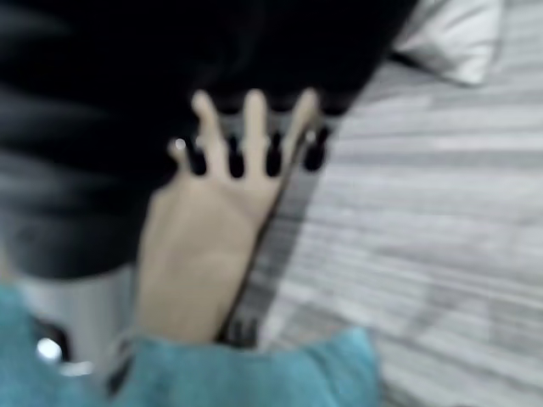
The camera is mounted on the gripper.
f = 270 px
From where the camera stands, is pixel (x=114, y=362) or pixel (x=50, y=254) closer?
It's pixel (x=50, y=254).
distance from pixel (x=354, y=75) to pixel (x=77, y=327) in centimetres? Round it.
About 12 cm.
Compare the depth of pixel (x=97, y=346) and pixel (x=354, y=75); which is closer to the camera?
The closer one is pixel (x=354, y=75).
Which of pixel (x=77, y=327) and pixel (x=19, y=227) is at the front, depth-wise?
Pixel (x=19, y=227), I think.
